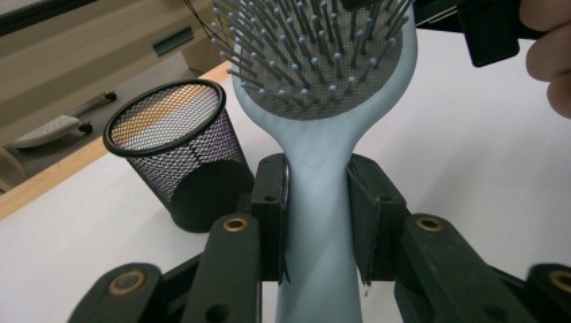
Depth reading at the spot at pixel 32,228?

About 11.6 inches.

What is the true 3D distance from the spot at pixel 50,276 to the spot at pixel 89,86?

Looks like 48.0 inches.

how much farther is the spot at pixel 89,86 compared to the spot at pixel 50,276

Roughly 38.0 inches farther from the camera.

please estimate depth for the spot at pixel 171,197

Roughly 8.6 inches from the viewpoint.

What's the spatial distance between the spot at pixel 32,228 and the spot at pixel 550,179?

Approximately 18.3 inches.

